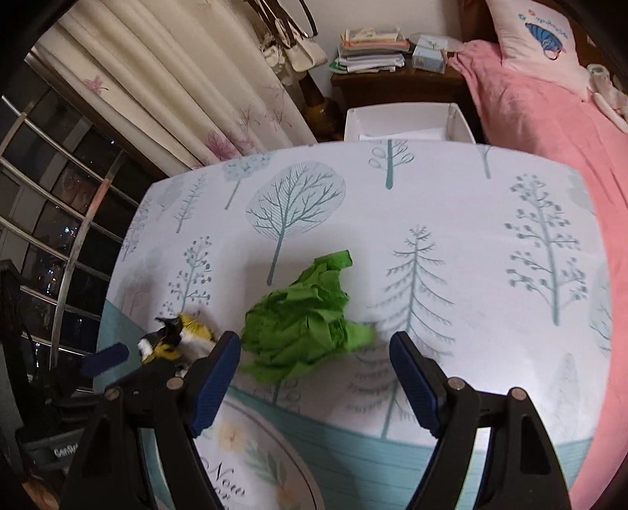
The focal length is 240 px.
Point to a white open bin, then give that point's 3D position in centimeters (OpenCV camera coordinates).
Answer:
(408, 122), at (27.4, -43.0, 56.6)

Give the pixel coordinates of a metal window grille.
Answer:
(59, 196)

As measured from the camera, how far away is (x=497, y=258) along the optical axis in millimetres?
129

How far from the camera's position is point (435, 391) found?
7.0 centimetres

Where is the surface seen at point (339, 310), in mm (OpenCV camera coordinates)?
(14, 23, 132)

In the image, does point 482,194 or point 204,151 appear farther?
point 204,151

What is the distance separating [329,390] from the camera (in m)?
0.142

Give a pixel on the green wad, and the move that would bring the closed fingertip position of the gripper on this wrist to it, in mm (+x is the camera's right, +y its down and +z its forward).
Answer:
(302, 326), offset (-7, -7, -8)

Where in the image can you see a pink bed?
[550,118]

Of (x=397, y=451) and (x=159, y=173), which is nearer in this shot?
(x=397, y=451)

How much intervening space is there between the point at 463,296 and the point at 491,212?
7.1 cm

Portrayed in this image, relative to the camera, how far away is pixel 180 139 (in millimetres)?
414

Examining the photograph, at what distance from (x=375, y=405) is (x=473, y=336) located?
0.244 ft

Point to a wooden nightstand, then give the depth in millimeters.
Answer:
(393,79), 533 millimeters

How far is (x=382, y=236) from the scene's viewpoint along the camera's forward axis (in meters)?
0.166

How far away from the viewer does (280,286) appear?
0.597ft

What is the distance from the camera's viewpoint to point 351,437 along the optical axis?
4.92 inches

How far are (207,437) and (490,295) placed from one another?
246 mm

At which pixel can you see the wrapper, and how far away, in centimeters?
(177, 337), 14.9 centimeters

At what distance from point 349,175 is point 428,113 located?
1.869 ft

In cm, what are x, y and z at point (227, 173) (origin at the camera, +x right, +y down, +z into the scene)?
(-10.8, -11.9, 26.7)

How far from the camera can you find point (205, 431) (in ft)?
0.523

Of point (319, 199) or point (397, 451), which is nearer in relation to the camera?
point (397, 451)
